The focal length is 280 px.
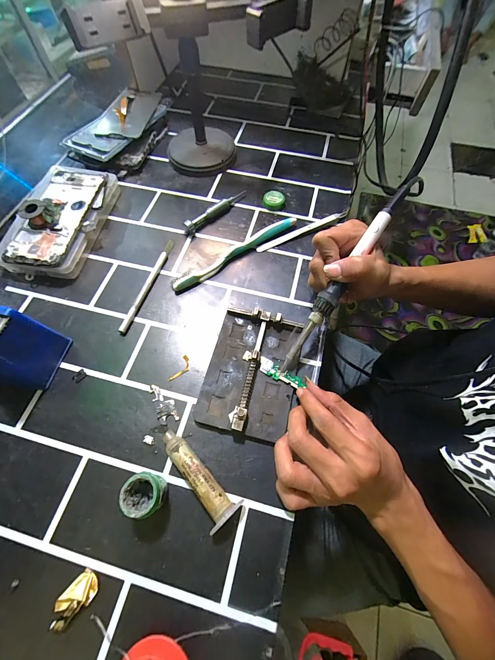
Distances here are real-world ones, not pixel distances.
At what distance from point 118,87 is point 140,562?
710 mm

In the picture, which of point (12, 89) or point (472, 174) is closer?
point (12, 89)

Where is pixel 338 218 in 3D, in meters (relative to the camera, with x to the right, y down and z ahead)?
(0.126, -0.155, 0.386)

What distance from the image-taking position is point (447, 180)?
1648 millimetres

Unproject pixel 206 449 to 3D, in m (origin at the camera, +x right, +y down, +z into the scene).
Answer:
(-0.038, 0.111, 0.257)

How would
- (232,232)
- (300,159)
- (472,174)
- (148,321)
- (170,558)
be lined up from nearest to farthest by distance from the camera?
(170,558)
(148,321)
(232,232)
(300,159)
(472,174)

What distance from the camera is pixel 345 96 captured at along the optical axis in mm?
522

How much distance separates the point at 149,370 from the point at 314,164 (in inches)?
15.97

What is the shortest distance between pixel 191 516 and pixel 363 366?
1.332 ft

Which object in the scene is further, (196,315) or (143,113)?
(143,113)

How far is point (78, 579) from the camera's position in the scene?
21.1 centimetres

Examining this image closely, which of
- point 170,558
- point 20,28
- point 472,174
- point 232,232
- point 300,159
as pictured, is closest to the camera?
point 170,558

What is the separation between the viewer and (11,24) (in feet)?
3.41

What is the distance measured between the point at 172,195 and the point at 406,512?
470 millimetres

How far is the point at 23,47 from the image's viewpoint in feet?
3.63

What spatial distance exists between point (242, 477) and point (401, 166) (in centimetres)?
213.9

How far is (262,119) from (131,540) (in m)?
0.61

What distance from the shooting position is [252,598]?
21.1 centimetres

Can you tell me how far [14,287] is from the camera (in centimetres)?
33.6

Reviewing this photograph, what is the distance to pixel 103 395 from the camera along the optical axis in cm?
27.9

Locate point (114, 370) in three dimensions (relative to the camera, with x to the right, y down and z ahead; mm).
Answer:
(-139, 43, 290)

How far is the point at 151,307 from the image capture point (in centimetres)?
32.5

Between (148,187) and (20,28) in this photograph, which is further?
(20,28)
